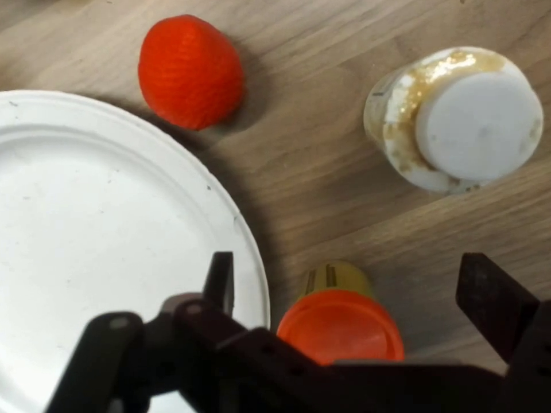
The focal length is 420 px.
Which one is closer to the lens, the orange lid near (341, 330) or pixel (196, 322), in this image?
pixel (196, 322)

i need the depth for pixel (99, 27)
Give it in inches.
7.9 inches

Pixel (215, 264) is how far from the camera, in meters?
0.142 meters

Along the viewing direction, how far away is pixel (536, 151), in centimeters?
19.1 centimeters

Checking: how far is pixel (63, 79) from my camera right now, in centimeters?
20.9 centimeters

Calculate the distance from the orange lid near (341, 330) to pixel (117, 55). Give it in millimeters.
163 millimeters

